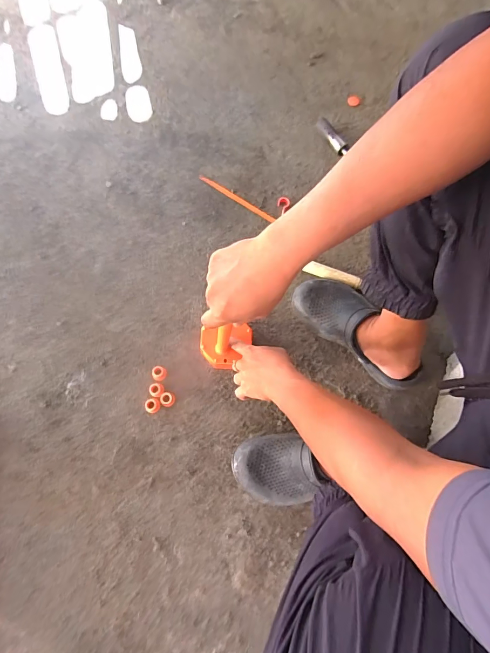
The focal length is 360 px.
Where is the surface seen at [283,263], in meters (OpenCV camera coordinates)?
(0.038, -0.063, 0.357)

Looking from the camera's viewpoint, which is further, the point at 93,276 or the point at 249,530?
the point at 93,276

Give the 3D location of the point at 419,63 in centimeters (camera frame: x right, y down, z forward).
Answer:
(17.0, -25.5, 34.7)

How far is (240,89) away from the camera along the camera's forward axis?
89.5cm

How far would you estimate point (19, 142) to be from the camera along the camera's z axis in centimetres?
81.3

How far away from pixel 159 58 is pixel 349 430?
989 millimetres

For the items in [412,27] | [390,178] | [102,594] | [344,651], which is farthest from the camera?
[412,27]

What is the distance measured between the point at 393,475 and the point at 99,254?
0.705 m

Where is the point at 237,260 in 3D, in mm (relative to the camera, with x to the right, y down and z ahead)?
(-8, -71, 386)

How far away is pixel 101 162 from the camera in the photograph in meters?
0.833

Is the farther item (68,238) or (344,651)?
(68,238)

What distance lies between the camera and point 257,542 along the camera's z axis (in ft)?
2.079

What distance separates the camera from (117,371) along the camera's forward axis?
2.311 ft

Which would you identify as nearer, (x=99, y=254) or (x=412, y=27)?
(x=99, y=254)

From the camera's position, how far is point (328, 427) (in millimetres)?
360

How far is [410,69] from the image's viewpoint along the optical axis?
351 mm

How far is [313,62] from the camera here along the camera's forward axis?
0.916 metres

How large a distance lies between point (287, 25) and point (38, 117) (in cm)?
67.4

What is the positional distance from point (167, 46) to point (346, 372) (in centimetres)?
90.6

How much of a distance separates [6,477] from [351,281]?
2.476 ft

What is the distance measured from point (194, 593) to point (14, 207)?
33.46 inches

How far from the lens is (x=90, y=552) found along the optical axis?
620 millimetres

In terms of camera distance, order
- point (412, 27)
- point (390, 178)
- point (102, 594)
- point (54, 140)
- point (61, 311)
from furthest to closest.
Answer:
point (412, 27) > point (54, 140) > point (61, 311) > point (102, 594) > point (390, 178)
